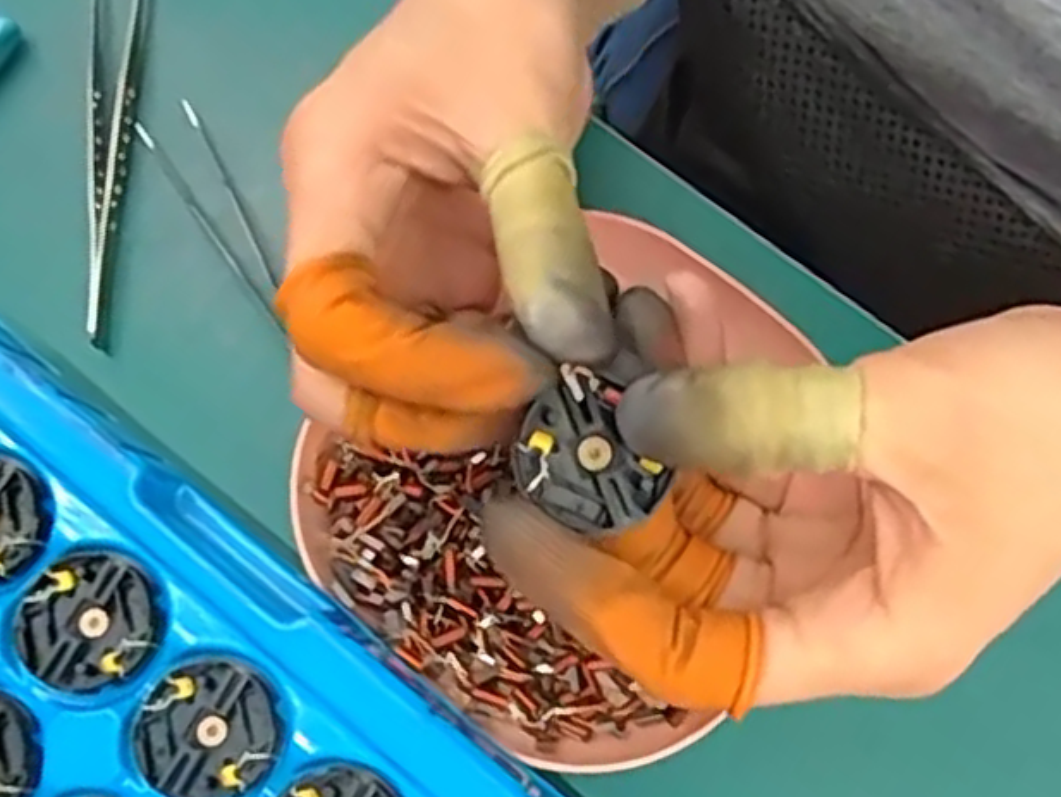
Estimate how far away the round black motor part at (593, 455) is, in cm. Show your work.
Edge pixels: (529, 405), (659, 504)
Actual span ~ 3.2 cm
Apparent span = sqrt((659 - 529)**2 + (504 - 405)**2) = 163 px
Focal length ~ 1070 px
Distance from the camera = focal length * actual span / apparent span = 1070 * 3.2 / 163 = 21.0 cm
